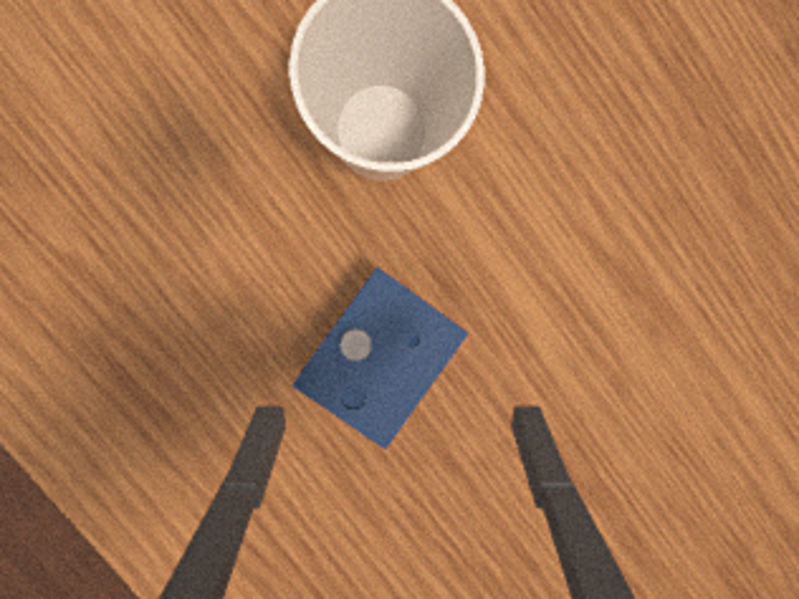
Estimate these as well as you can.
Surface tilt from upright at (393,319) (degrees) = 90
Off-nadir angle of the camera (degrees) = 5
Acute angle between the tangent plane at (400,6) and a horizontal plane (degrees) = 81
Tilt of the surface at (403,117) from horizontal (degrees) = 1
